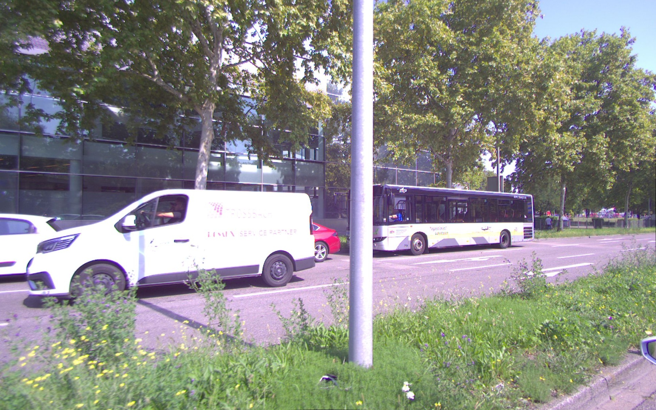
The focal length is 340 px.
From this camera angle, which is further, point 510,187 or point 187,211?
point 510,187

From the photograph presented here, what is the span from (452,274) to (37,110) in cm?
1489

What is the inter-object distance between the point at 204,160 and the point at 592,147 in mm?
26416

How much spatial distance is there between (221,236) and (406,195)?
28.5 feet

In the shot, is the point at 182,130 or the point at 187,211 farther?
the point at 182,130

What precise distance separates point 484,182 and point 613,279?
61.4 feet

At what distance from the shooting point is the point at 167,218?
602 centimetres

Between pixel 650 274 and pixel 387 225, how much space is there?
731 centimetres

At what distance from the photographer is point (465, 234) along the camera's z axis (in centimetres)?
1497

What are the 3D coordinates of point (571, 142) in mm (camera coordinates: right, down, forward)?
(17349, -4494, 24253)

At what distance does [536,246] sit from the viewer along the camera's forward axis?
1674cm

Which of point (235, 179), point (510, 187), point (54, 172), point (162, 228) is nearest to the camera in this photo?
point (162, 228)

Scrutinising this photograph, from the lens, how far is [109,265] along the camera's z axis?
219 inches

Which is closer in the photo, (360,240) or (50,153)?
(360,240)

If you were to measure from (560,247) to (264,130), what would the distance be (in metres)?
15.4

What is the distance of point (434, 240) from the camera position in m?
13.9

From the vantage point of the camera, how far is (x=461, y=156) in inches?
791

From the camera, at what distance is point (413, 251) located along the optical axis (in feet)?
43.7

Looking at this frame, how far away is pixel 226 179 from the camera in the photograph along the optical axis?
22.9 m

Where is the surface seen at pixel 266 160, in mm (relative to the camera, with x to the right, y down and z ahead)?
(-3337, -2354, 17476)

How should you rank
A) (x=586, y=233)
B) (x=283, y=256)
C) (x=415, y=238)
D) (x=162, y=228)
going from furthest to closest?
(x=586, y=233) > (x=415, y=238) > (x=283, y=256) > (x=162, y=228)

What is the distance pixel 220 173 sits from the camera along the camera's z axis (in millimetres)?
27806

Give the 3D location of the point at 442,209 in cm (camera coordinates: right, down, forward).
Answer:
(593, 12, 1780)
